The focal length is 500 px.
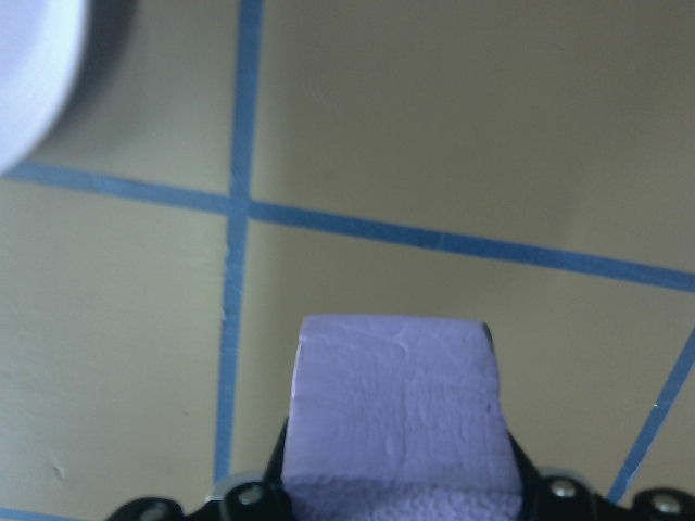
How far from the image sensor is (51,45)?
202mm

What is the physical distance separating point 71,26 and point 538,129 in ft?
0.633

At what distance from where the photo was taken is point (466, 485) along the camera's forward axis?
109mm

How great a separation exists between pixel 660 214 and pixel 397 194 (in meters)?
0.121

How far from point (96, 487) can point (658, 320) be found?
0.343 metres

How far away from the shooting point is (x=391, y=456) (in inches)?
4.47

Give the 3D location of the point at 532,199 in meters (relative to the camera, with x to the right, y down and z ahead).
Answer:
(0.082, -0.027, 0.230)

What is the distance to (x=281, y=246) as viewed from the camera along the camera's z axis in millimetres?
244

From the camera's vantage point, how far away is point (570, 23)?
199 mm

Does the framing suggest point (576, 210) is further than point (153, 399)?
No

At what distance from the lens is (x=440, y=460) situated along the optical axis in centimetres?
11.3

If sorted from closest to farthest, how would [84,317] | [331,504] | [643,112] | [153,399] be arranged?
1. [331,504]
2. [643,112]
3. [84,317]
4. [153,399]

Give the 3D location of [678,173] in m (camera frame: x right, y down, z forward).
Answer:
(0.144, -0.038, 0.222)

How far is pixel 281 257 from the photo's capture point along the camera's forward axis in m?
0.247

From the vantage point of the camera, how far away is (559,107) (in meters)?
0.213

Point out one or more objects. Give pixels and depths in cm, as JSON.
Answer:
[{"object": "purple block", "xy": [397, 407], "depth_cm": 12.5}]

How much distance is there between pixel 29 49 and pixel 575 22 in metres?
0.223
